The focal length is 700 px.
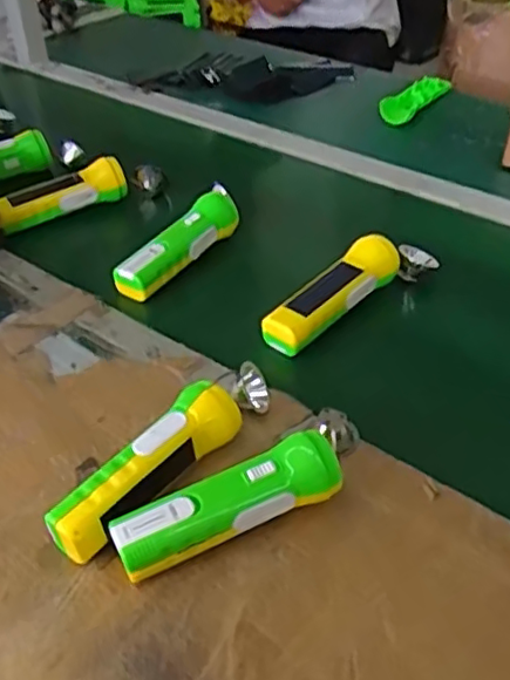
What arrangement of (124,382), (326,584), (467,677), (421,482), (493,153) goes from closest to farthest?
1. (467,677)
2. (326,584)
3. (421,482)
4. (124,382)
5. (493,153)

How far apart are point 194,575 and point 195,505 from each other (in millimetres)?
48

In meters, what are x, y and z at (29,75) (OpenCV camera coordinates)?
(-0.412, -0.477, 1.320)

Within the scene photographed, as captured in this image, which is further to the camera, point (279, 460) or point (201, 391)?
point (201, 391)

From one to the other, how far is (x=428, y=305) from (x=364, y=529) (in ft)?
1.112

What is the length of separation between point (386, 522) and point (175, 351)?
260 mm

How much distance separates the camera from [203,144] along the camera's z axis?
1.245 meters

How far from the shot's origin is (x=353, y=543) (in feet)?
1.567

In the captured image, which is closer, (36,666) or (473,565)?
(36,666)

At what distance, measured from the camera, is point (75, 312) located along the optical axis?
0.698 meters

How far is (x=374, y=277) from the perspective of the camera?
69.8 cm

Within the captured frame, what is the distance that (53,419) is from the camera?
584 mm

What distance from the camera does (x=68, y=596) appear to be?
0.455 metres

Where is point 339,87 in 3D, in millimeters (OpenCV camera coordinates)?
(138, -411, 1204)

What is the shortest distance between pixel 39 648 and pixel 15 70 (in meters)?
1.213

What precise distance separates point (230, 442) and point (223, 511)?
0.326 feet

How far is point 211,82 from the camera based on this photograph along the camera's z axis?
123.4cm

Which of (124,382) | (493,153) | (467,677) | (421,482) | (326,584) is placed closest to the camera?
(467,677)

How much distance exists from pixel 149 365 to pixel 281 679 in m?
0.321

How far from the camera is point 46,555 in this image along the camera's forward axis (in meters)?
0.484

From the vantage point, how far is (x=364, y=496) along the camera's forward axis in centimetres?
51.0

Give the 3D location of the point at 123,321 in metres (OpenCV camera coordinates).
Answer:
(-0.129, -0.016, 0.689)

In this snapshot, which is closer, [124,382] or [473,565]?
[473,565]
